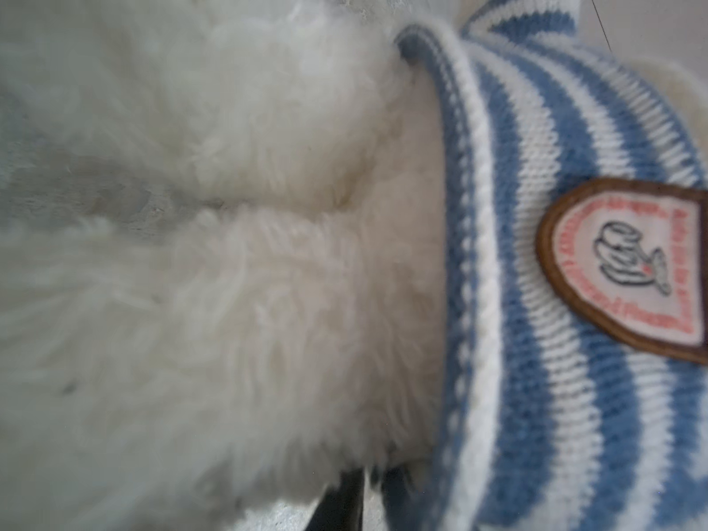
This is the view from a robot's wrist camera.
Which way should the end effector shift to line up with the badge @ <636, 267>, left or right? Right.
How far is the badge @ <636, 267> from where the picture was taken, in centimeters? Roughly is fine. 7 centimeters.
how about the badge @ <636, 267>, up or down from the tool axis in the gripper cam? Up.
